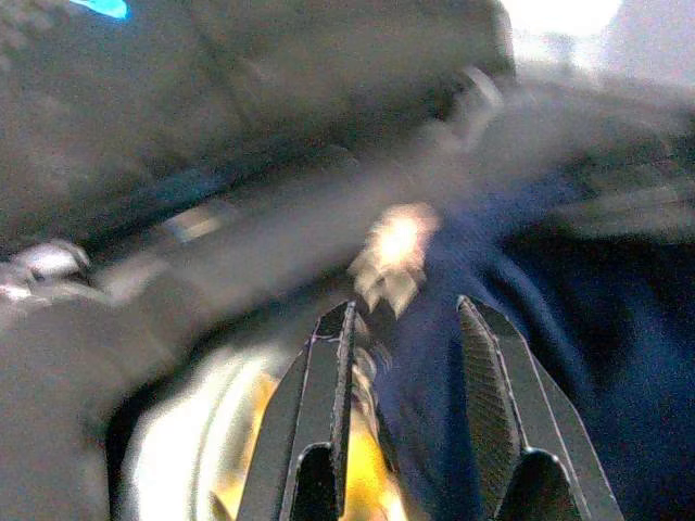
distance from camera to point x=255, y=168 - 12.5 inches
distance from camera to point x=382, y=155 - 13.4 inches
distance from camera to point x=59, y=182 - 10.4 inches
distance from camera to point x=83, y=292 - 10.0 inches
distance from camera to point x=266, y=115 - 12.3 inches
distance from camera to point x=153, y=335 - 11.8 inches
